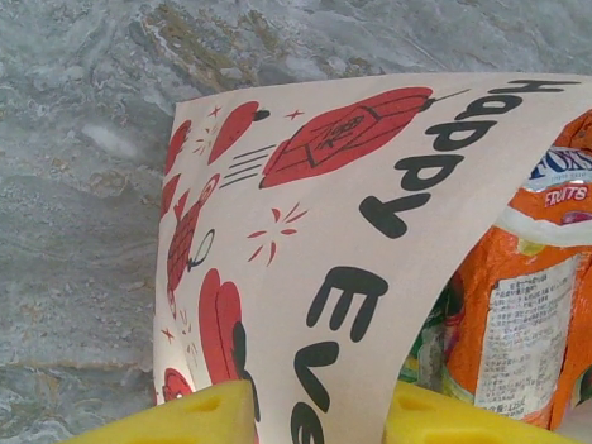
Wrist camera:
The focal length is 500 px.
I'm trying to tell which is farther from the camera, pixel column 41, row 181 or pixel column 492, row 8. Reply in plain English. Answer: Pixel column 492, row 8 is the more distant one.
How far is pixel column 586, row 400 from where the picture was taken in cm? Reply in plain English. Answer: Looks like 22.0 centimetres.
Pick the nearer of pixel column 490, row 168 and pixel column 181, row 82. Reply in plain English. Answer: Pixel column 490, row 168 is nearer the lens.
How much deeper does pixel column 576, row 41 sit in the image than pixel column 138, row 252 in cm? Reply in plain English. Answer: Just about 26.6 centimetres.
